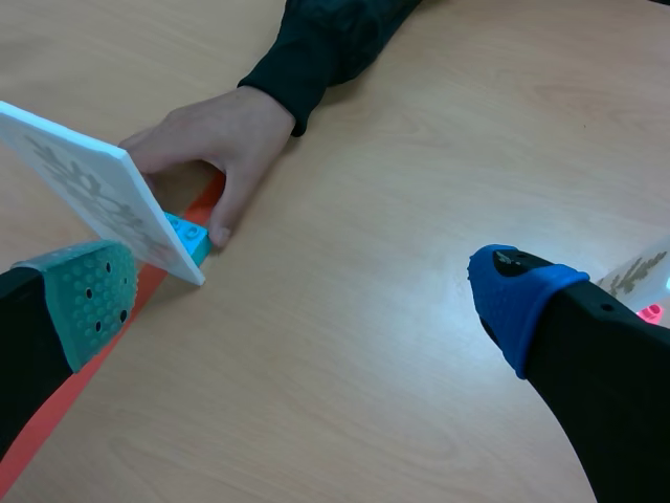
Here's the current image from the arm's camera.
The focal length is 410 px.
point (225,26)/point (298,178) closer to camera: point (298,178)
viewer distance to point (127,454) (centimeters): 27
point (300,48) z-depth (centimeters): 33
